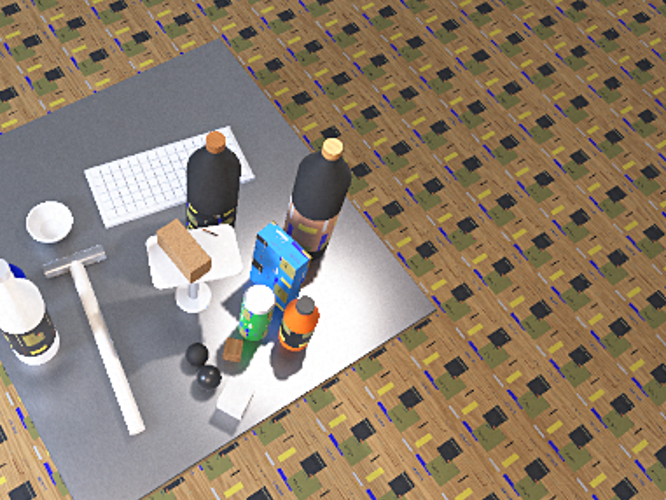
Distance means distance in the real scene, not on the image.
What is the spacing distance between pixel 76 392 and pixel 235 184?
438mm

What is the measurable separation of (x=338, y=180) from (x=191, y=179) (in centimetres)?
23.0

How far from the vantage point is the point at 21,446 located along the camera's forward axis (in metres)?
1.965

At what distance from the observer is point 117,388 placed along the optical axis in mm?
1192

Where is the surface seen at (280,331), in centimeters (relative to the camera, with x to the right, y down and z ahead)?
(-9.1, 14.0, 128.2)

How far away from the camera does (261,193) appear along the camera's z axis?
143.5 cm

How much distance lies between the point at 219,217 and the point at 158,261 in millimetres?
138

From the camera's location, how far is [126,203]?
1355 mm

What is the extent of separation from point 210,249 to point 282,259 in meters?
0.116

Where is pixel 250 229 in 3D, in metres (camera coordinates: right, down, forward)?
(-0.155, -0.038, 1.395)

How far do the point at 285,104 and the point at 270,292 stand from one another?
1.563 metres

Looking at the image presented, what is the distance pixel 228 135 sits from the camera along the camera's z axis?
4.797 feet

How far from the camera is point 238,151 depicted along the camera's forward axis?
1.453 metres

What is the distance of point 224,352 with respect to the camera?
124.6 cm

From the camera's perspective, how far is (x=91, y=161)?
4.598ft

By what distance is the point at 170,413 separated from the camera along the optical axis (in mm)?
1214

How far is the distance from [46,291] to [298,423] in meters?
1.047

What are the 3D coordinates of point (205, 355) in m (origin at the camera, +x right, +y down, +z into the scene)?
(-0.214, 0.178, 1.235)
